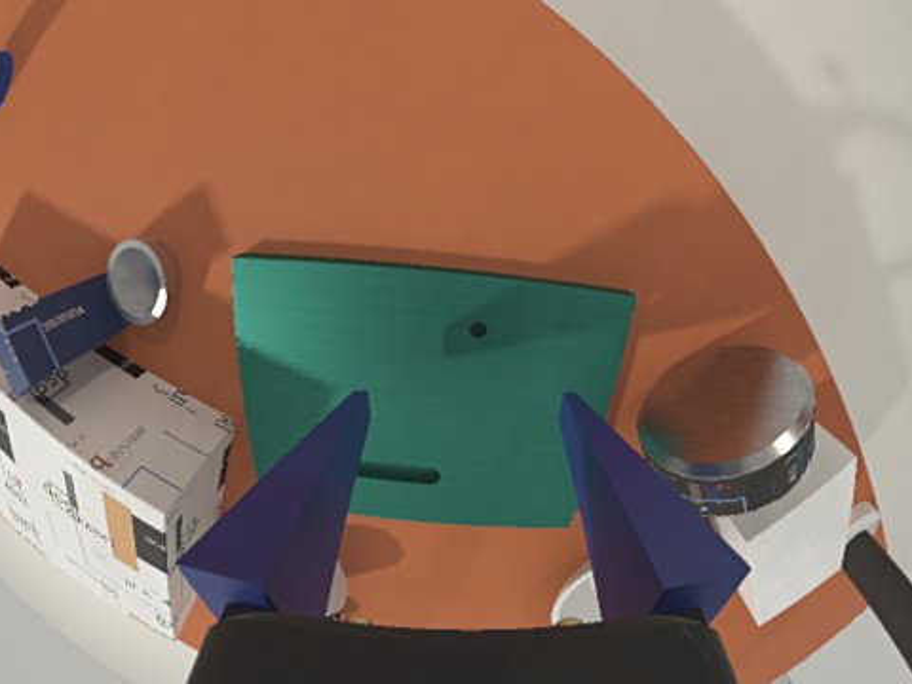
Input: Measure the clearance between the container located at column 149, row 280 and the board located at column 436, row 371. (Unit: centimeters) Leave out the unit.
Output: 4
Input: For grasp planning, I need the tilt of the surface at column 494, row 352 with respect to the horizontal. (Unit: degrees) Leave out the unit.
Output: 0
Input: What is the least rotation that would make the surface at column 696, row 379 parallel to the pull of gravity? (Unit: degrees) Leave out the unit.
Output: 0
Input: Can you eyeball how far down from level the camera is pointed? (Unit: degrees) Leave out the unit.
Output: 69
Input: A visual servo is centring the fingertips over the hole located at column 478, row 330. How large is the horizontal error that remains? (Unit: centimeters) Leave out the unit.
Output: 2
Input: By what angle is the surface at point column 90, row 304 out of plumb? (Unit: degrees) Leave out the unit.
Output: 0
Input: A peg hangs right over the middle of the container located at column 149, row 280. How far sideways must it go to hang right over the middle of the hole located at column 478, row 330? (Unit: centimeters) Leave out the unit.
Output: 17
